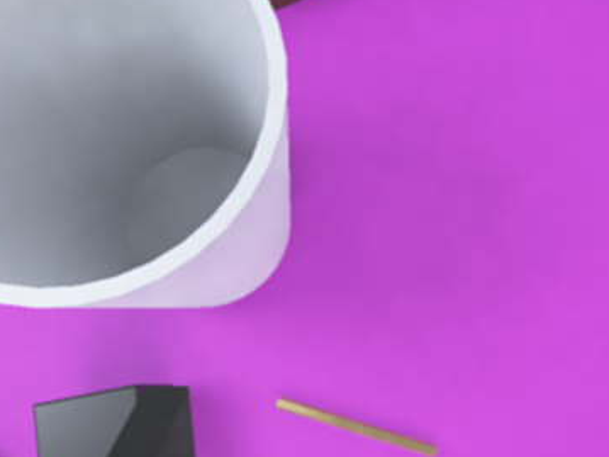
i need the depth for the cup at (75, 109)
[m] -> 0.202 m
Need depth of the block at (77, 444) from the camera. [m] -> 0.203 m
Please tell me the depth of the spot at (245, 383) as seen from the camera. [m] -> 0.238 m
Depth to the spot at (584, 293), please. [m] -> 0.234 m
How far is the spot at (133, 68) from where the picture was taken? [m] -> 0.200 m
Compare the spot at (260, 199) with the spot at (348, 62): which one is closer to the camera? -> The spot at (260, 199)
